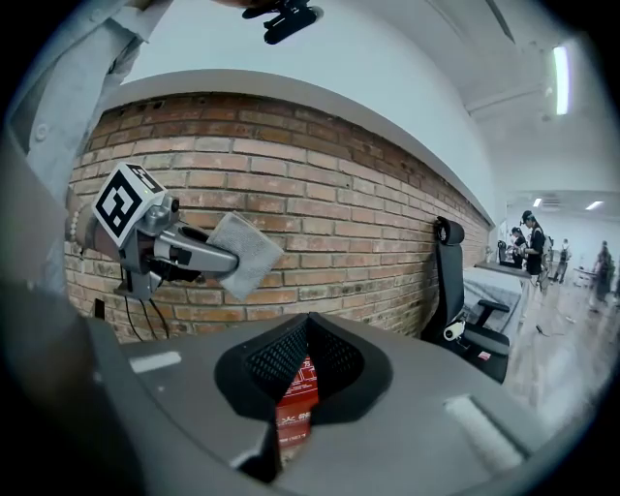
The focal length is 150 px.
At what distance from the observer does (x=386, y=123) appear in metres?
0.418

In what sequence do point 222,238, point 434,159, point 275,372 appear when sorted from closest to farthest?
1. point 275,372
2. point 222,238
3. point 434,159

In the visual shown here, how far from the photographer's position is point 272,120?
0.399 m

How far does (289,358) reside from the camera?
0.081 meters

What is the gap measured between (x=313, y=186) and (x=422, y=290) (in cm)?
93.6

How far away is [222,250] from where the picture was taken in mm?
177

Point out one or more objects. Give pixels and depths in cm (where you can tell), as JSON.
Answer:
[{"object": "cloth", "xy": [245, 254], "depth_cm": 18.9}, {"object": "box", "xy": [295, 391]}]

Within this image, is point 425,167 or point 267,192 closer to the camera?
point 267,192

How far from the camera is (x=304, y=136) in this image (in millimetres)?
445

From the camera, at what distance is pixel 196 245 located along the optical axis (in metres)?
0.148

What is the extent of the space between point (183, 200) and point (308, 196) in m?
0.390

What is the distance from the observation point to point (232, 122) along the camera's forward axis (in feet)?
1.162

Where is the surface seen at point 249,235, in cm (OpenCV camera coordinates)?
(-8.4, -1.1, 18.9)

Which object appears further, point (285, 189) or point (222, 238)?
point (285, 189)

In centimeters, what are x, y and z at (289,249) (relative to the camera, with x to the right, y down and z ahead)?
(-7.2, 1.8, 46.6)

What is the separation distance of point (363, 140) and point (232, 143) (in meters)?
0.516

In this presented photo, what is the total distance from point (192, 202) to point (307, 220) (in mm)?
361

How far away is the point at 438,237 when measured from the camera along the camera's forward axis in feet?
2.586
